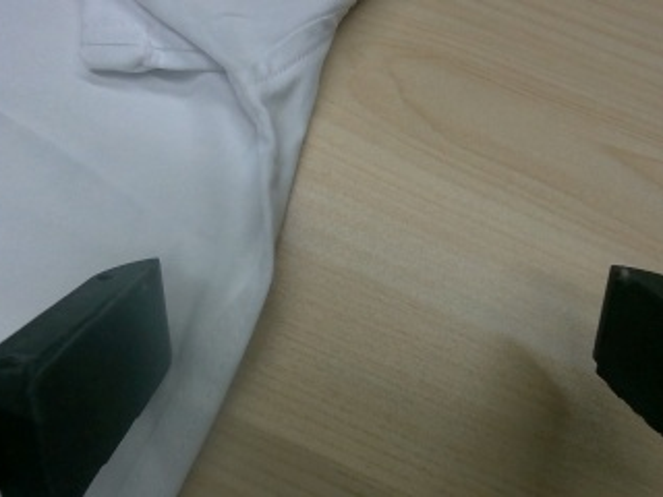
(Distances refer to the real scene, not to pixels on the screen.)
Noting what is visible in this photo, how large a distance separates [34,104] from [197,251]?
52 millimetres

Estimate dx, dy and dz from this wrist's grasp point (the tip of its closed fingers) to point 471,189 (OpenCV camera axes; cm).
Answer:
(2.7, -2.3, 1.1)

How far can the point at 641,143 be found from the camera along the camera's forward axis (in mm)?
135

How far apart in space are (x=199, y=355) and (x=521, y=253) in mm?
83

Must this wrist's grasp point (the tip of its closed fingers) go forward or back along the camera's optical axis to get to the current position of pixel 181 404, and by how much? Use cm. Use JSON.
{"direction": "back", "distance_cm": 1.8}

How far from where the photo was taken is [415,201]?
120 millimetres

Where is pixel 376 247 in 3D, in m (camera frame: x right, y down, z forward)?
(0.011, 0.000, 0.113)

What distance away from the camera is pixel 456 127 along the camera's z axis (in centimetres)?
13.1

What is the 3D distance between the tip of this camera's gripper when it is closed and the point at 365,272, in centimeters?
0.3

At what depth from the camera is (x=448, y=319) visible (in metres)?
0.108

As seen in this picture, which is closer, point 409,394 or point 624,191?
point 409,394

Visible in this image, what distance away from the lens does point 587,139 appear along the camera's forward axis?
134 mm

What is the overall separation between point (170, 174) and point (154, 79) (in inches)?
1.10

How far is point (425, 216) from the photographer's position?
0.118 m

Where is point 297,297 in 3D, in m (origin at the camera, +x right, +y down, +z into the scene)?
(-0.008, 0.011, 0.106)

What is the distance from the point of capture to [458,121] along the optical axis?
0.432 ft

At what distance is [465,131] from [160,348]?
3.94 inches

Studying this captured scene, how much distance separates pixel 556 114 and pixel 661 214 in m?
0.042

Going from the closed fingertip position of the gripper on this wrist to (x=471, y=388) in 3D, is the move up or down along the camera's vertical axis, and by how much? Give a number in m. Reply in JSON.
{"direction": "down", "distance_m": 0.025}

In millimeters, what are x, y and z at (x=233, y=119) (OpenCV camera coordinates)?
(-23, -30, 104)

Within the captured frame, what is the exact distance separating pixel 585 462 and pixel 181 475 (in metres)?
0.086

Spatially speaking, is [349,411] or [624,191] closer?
[349,411]

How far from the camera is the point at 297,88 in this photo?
0.398ft

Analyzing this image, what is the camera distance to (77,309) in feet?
0.220
